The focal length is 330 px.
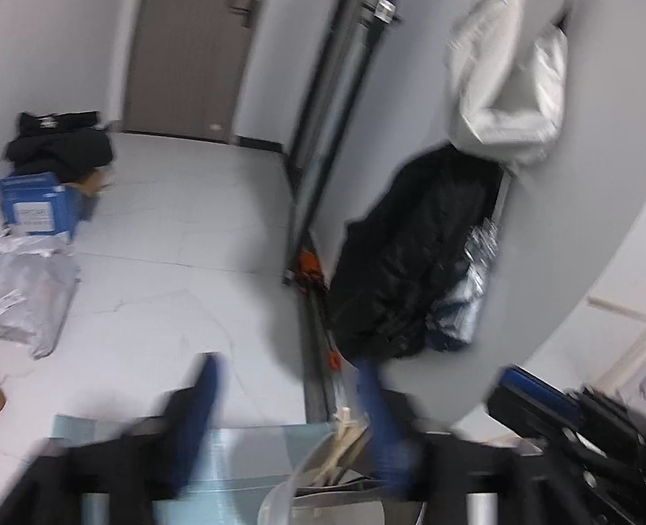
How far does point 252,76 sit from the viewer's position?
6.510ft

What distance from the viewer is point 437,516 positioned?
0.150ft

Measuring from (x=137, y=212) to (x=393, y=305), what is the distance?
1.21 m

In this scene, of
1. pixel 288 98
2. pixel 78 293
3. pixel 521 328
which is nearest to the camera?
pixel 521 328

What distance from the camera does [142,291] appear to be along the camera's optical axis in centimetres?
95.5

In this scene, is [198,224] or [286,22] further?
[286,22]

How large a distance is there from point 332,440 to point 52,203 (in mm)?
1175

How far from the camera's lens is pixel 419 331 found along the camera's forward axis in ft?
1.79

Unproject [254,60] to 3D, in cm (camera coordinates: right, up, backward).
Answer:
(-42.2, 137.5, -191.0)

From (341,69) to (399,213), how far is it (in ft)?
3.55

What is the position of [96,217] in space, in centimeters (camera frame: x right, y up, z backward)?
(-94.5, 20.7, -115.0)

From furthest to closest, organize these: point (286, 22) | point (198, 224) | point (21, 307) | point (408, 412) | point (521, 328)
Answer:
point (286, 22) → point (198, 224) → point (21, 307) → point (521, 328) → point (408, 412)

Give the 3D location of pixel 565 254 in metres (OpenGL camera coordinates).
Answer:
(0.342, 0.017, -0.372)

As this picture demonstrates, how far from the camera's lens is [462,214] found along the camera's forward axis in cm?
46.6

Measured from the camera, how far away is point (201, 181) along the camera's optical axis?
166.5cm

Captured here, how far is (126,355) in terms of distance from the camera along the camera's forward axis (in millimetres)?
761

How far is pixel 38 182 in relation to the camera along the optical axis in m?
0.75

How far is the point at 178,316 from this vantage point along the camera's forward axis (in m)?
0.94

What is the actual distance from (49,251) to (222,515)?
989 mm

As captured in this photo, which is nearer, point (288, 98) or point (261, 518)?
point (261, 518)

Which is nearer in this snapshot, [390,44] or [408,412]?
[408,412]

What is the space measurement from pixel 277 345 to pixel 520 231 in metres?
0.76

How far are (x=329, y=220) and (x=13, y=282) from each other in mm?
1096
